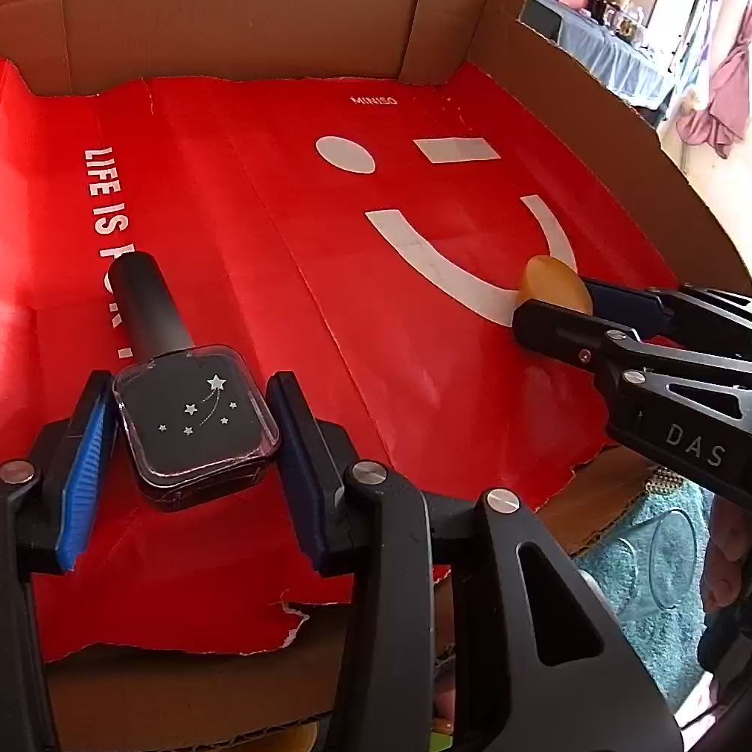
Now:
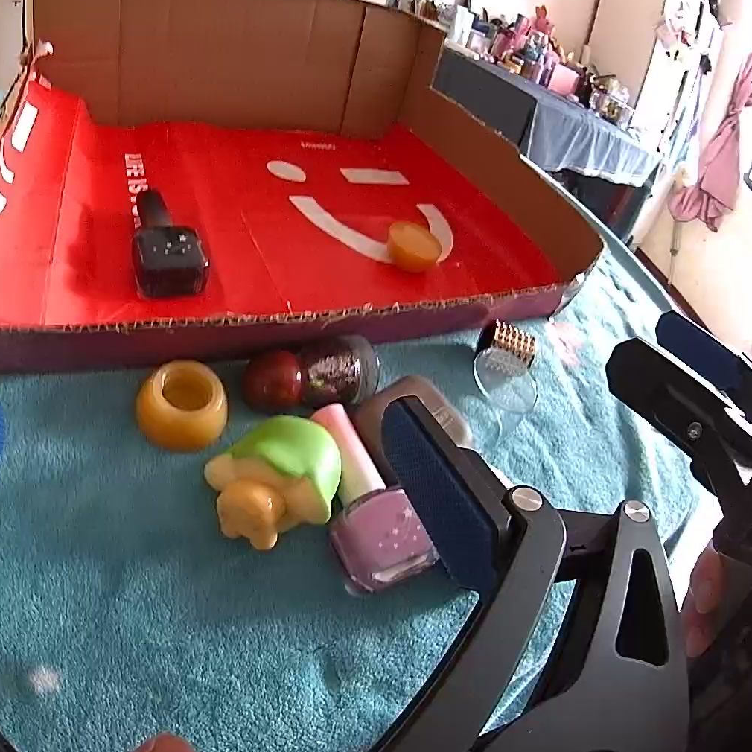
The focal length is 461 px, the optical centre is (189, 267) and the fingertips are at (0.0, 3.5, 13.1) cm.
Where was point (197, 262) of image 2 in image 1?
[252, 444]
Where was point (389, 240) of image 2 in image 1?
[520, 287]
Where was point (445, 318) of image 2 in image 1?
[631, 474]
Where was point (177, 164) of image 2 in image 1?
[173, 164]
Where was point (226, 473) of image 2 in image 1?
out of view
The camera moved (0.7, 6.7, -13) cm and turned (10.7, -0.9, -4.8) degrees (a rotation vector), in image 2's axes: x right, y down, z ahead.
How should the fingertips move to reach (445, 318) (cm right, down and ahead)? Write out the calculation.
In image 1: (631, 474)
Lens distortion: too large to triangulate
Depth by eye ≈ 20.2 cm
Right of the camera ≈ 12.7 cm
Down from the camera ≈ 2.5 cm
Offset = (right, down, depth) - fingertips = (12.7, 2.5, 20.2) - (0.0, 3.5, 13.1) = (12.7, -1.0, 7.1) cm
Between the fingers? no
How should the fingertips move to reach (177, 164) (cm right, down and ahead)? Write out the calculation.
In image 1: (173, 164)
Lens distortion: small
Corrected for the turn = (173, 164) rotated by (-10.7, 0.9, 4.8) degrees = (185, 251)
Shift in y = 251 - 164 = 87 px
Pixels from centre = 251 - 267 = -16 px
Depth = (focal length · move down - pixels from centre · move ahead) / shift = (461 · 6.7 - (-16) · (-13)) / 87 = (3088.7 - 208) / 87 = 2880.7 / 87 = 33.1 cm
Right of the camera = (x - centre x) · depth / focal length = (177 - 189) · 33.1 / 461 = -0.9 cm
Down from the camera = (y - centre y) · depth / focal length = (164 - 267) · 33.1 / 461 = -7.4 cm
Offset = (right, down, depth) - fingertips = (-0.9, -7.4, 33.1) - (0.0, 3.5, 13.1) = (-0.9, -10.9, 20.0) cm
Between the fingers? no
